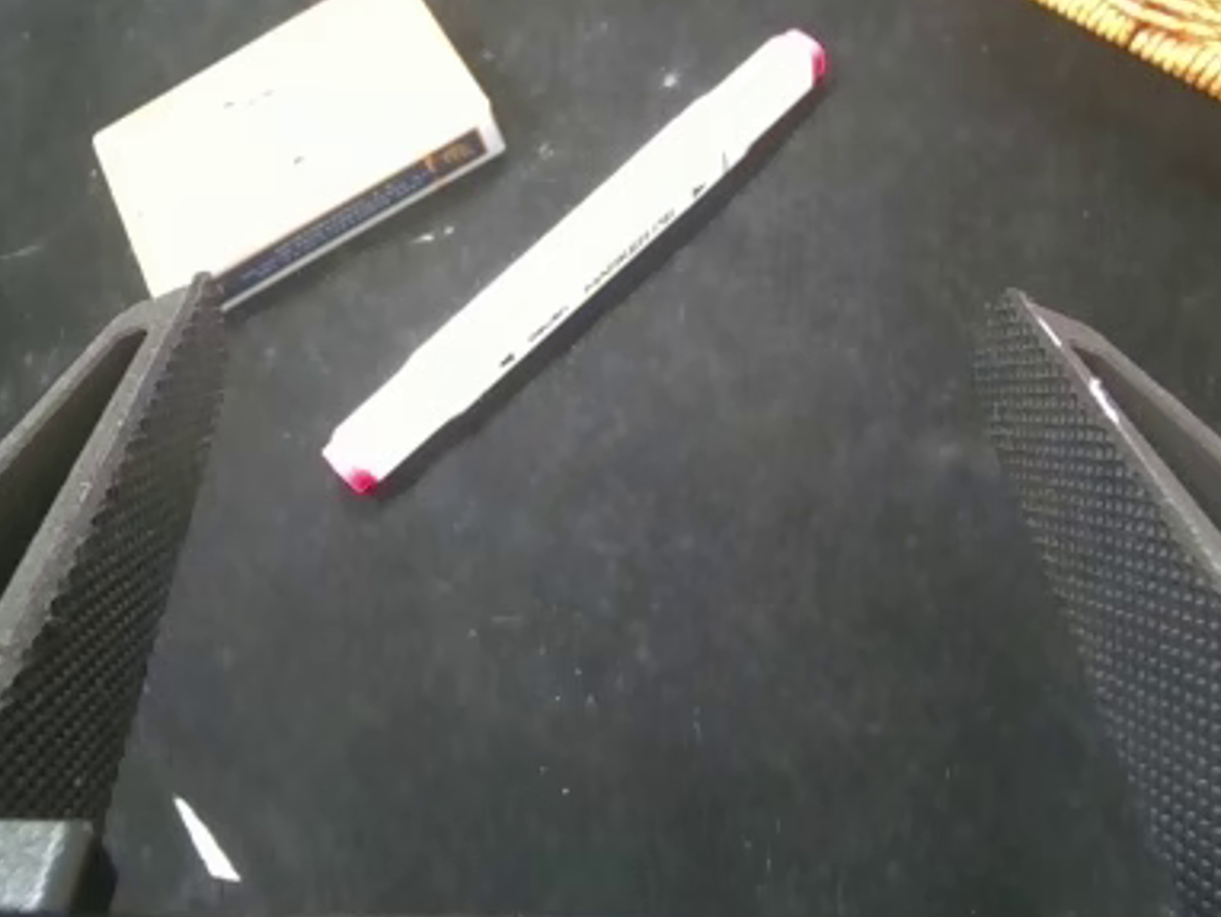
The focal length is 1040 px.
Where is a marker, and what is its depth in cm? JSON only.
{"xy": [576, 260], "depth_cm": 23.7}
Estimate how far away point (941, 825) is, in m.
0.186
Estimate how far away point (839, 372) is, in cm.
22.4
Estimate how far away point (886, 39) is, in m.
0.255
